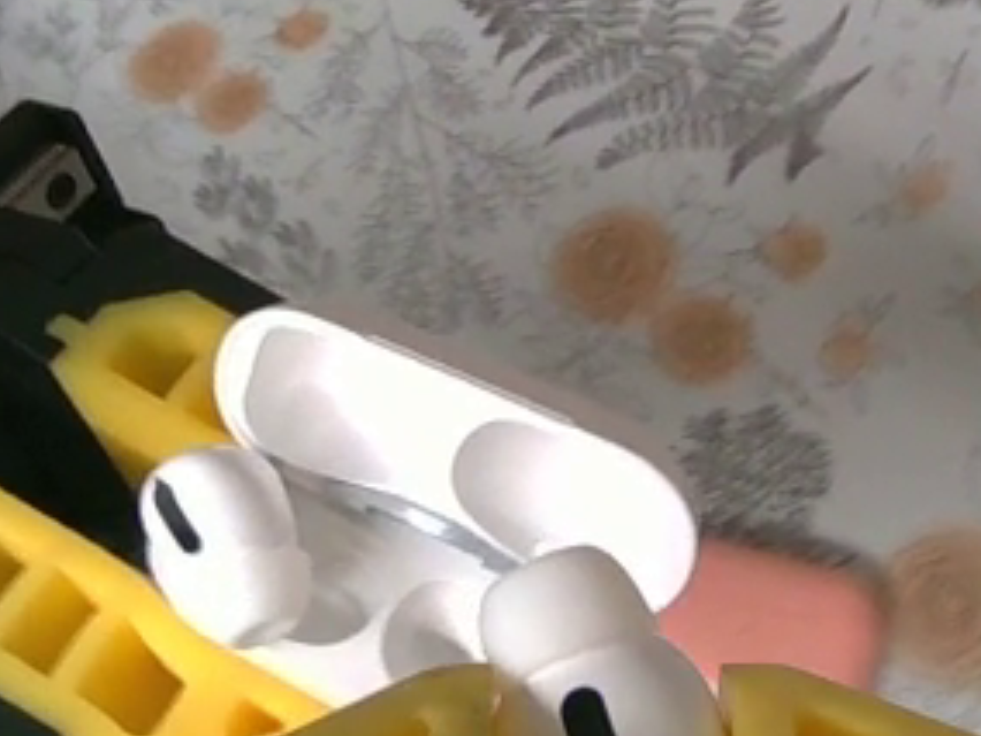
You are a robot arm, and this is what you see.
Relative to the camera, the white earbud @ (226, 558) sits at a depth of 14.4 cm.
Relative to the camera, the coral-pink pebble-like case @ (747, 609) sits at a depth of 33.7 cm.
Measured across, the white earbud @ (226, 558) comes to 1.7 cm.
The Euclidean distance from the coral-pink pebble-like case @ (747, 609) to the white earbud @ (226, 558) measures 21.7 cm.
